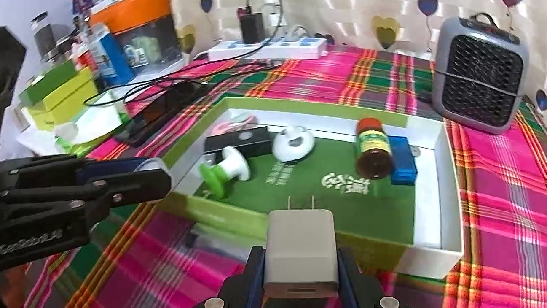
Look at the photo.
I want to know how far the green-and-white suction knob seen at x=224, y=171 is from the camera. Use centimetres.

20.4 centimetres, roughly.

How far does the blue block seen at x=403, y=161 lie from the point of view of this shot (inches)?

8.2 inches from the camera.

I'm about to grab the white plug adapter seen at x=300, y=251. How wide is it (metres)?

Looks like 0.031 metres.

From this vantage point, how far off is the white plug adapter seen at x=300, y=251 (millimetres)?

Estimated at 111 millimetres.

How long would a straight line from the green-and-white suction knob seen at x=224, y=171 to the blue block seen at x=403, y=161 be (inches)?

I get 5.9 inches.

